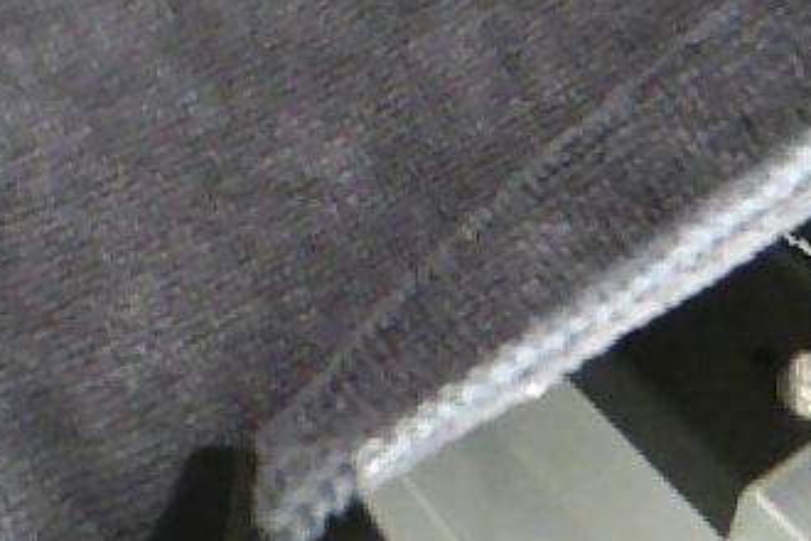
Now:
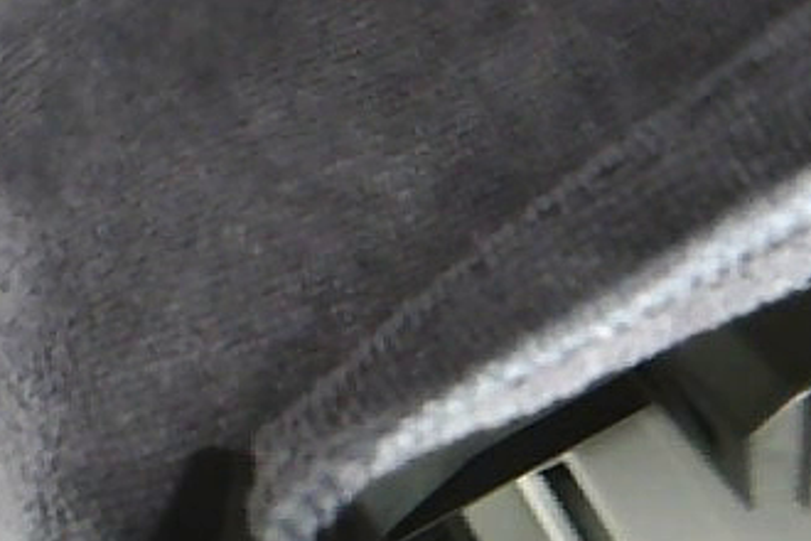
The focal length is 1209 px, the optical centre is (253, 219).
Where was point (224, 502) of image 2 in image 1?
on the gripper
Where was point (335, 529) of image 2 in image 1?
on the gripper
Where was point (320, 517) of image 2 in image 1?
on the gripper
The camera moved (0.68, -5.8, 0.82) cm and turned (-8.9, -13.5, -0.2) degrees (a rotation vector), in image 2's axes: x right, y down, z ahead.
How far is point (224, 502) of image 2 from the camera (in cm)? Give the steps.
Same point in image 1: it moves with the camera, so can't triangulate
Depth by eye ≈ 10.3 cm
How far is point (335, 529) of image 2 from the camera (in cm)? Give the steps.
Same point in image 1: it moves with the camera, so can't triangulate
Depth by eye ≈ 9.8 cm
